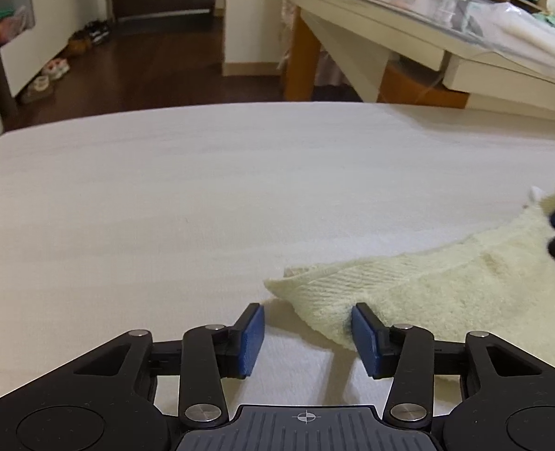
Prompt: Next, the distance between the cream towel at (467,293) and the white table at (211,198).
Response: 17.1 centimetres

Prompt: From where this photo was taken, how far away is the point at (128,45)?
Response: 219.2 centimetres

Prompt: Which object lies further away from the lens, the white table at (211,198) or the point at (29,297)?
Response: The white table at (211,198)

